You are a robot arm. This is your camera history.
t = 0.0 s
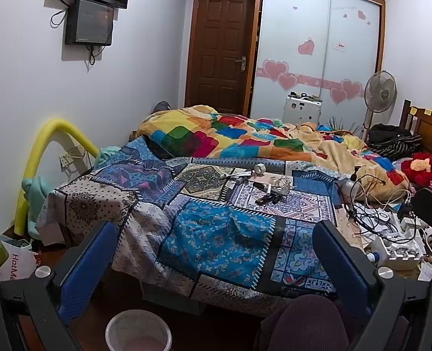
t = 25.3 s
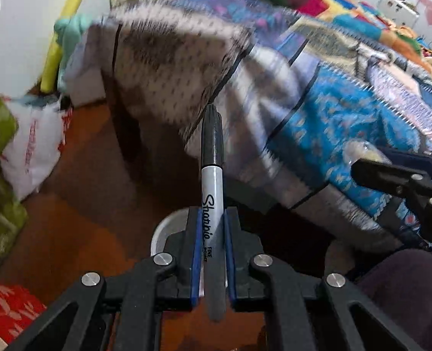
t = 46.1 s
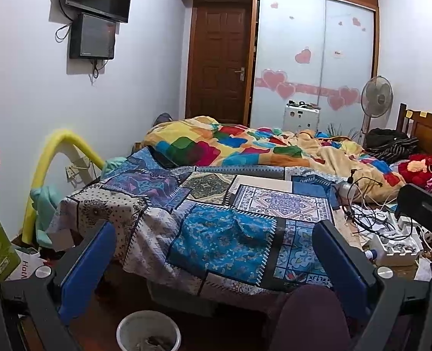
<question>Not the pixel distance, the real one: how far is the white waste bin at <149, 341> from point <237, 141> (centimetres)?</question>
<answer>The distance is about 106.4 centimetres.</answer>
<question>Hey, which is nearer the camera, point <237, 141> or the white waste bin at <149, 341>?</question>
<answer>It's the white waste bin at <149, 341>.</answer>
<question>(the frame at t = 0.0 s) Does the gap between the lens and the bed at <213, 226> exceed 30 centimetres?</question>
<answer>Yes.</answer>
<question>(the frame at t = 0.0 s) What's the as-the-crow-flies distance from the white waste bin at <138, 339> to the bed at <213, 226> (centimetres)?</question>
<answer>Close to 49.6 centimetres.</answer>
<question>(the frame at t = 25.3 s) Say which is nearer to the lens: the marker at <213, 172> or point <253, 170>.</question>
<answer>Closer: the marker at <213, 172></answer>
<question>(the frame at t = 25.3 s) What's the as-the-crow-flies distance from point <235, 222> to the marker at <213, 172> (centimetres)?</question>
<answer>It's about 3.5 centimetres.</answer>
